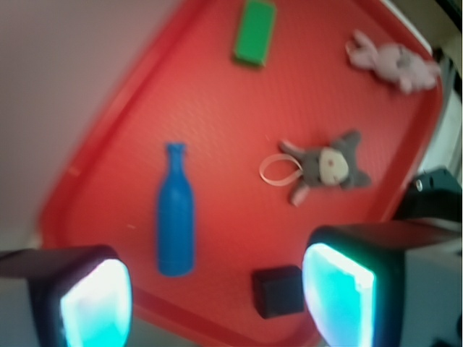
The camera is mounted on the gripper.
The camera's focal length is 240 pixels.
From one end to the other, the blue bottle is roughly 108 millimeters.
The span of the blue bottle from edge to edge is 30 millimeters.
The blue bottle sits 189 millimeters from the camera.
